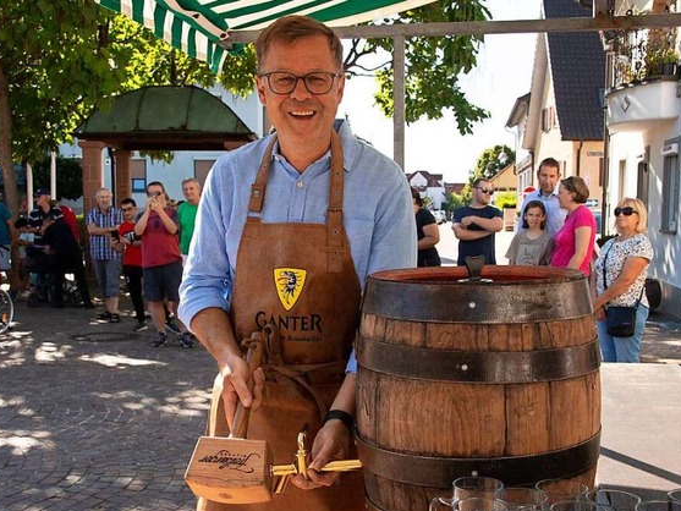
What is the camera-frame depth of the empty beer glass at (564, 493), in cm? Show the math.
Edges: (534, 486), (589, 490)
Actual span across the line of sight: about 9.9 cm
Apparent span = sqrt((589 - 534)^2 + (490 - 486)^2) = 55 px
Focal length: about 840 px
Distance = focal length * actual span / apparent span = 840 * 9.9 / 55 = 151.2 cm
